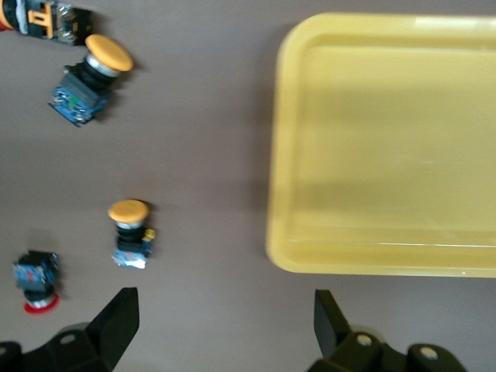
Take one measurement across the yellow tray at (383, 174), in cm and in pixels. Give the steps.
Actual span ~ 26.0 cm
Opposite edges: (381, 273), (387, 15)
Apparent span = sqrt((387 - 381)**2 + (273 - 15)**2) = 258 px
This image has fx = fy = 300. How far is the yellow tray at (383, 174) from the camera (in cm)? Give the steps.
Depth = focal length * actual span / apparent span = 300 * 26.0 / 258 = 30.2 cm
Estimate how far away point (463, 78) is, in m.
0.276
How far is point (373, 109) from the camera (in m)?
0.290
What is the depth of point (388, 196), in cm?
33.1
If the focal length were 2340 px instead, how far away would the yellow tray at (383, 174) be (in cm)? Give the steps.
Depth = focal length * actual span / apparent span = 2340 * 26.0 / 258 = 235.8 cm
